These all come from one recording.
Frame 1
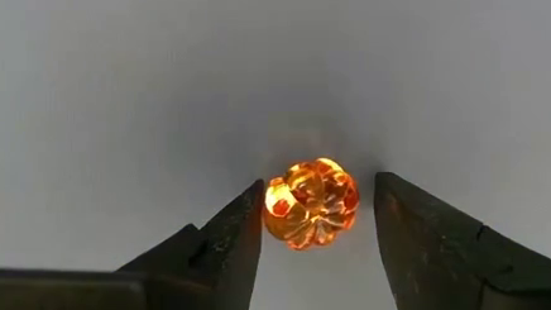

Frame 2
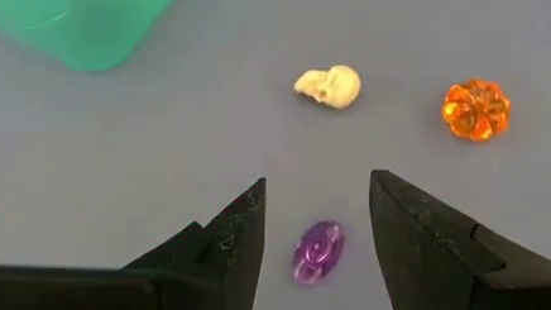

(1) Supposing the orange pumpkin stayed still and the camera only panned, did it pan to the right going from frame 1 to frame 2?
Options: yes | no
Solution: no
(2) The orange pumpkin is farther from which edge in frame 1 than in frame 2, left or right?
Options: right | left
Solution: right
